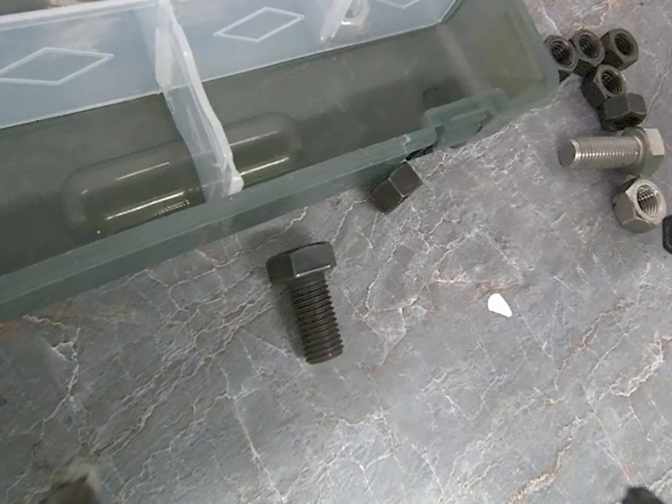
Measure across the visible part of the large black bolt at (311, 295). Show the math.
Physical span: about 4.0 cm
Endpoints: (296, 248), (332, 358)
Span in the image = sqrt((332 - 296)^2 + (358 - 248)^2) = 116 px
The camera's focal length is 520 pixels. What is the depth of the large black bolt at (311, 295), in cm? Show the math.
Depth = focal length * physical span / span in the image = 520 * 4.0 / 116 = 17.9 cm
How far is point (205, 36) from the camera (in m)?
0.187
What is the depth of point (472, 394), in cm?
22.0
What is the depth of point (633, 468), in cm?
23.6
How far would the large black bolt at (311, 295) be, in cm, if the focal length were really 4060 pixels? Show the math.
Depth = focal length * physical span / span in the image = 4060 * 4.0 / 116 = 140.0 cm
